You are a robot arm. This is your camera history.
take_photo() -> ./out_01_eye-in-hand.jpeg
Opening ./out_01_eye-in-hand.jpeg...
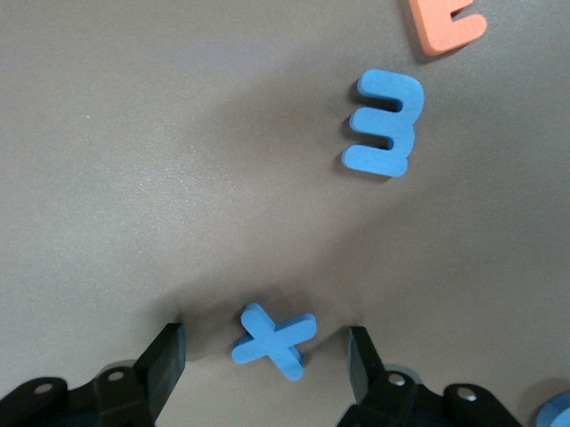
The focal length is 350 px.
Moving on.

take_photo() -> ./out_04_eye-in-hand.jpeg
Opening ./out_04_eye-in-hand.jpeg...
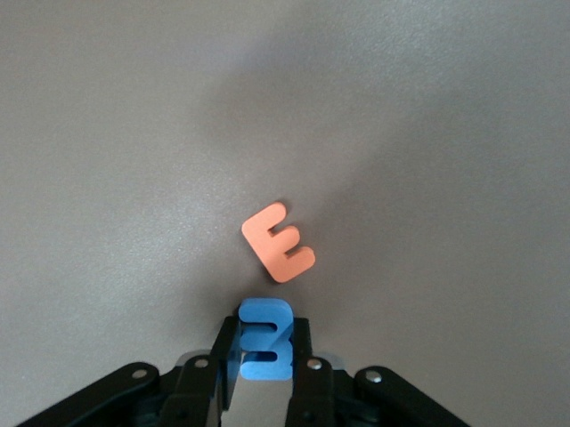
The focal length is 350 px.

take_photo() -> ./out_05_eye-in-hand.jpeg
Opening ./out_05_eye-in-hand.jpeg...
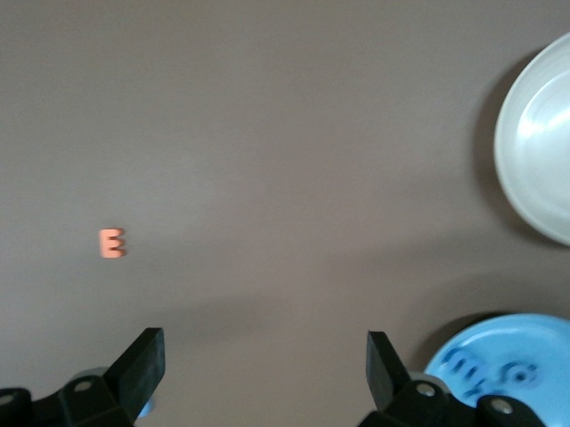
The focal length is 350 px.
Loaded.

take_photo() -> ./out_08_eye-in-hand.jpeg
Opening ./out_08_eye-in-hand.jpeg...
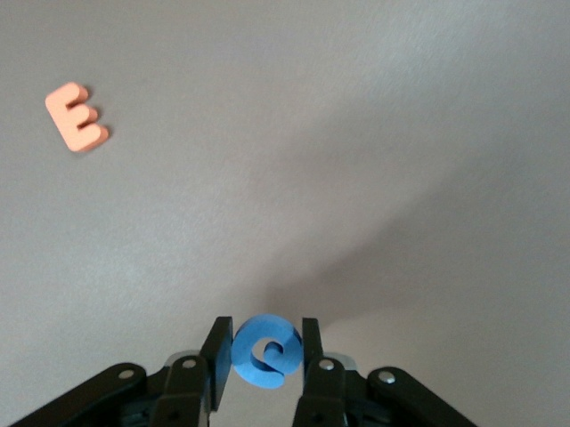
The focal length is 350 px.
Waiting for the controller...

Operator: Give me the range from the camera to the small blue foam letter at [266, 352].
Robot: Close to 15.4 centimeters.
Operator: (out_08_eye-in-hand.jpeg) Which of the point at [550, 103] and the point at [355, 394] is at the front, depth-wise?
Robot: That's the point at [355, 394].
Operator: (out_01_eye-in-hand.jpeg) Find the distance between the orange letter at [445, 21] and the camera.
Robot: Its depth is about 12.0 centimeters.
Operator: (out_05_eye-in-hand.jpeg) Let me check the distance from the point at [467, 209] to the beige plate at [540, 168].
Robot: They're about 7.4 centimeters apart.
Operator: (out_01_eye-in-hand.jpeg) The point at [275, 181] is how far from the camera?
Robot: Maybe 13.9 centimeters.
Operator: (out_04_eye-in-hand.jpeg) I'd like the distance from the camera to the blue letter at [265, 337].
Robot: Somewhere near 15.1 centimeters.
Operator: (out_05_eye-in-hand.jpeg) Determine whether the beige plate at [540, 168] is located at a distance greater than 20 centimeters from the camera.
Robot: yes
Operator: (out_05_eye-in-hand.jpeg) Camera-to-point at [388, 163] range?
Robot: Looks like 34.3 centimeters.
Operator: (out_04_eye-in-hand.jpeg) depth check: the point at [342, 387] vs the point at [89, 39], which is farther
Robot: The point at [89, 39], it's more distant.
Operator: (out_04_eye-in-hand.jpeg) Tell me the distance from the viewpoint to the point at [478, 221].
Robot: That's 15.3 centimeters.
